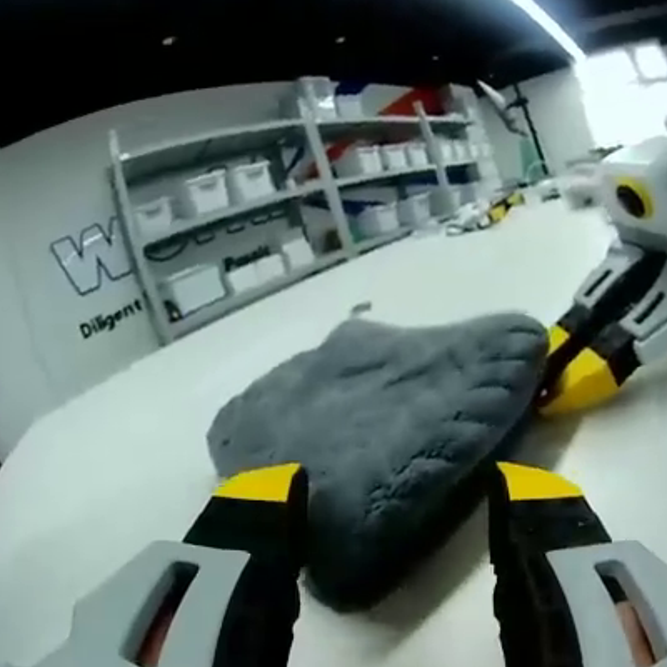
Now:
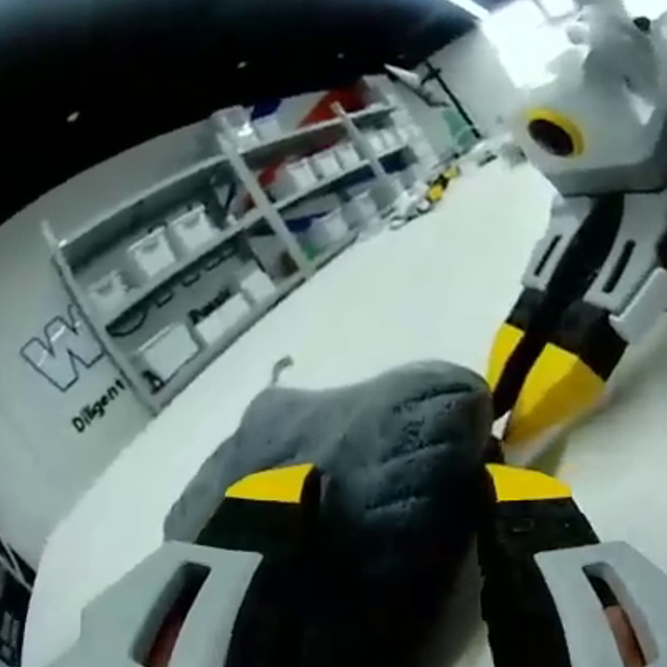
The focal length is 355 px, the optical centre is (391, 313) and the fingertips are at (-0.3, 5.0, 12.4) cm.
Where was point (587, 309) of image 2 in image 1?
[620, 331]
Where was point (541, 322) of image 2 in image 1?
[584, 332]
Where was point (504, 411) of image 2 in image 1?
[550, 379]
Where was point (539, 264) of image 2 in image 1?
[589, 288]
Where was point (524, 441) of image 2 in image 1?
[555, 409]
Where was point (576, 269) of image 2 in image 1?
[617, 300]
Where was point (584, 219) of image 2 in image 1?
[633, 263]
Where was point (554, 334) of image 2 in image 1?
[592, 342]
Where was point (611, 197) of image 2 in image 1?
[656, 255]
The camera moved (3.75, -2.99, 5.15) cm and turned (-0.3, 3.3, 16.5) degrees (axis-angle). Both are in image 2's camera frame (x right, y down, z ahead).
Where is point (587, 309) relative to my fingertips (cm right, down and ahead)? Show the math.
Match in image 1: (620, 331)
Lens distortion: too large to triangulate
Depth ~ 13.0 cm
Right of the camera ~ 8.1 cm
Down from the camera ~ -0.2 cm
From the fingertips = (right, down, depth) - fingertips = (8.1, -0.2, 13.0) - (-0.3, 5.0, 12.4) = (8.4, -5.2, 0.6) cm
Between the fingers? no
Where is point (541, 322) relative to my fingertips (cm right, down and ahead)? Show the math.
Match in image 1: (584, 332)
Lens distortion: too large to triangulate
Depth ~ 15.7 cm
Right of the camera ~ 7.1 cm
Down from the camera ~ 0.4 cm
From the fingertips = (right, down, depth) - fingertips = (7.1, 0.4, 15.7) - (-0.3, 5.0, 12.4) = (7.4, -4.6, 3.3) cm
Between the fingers? no
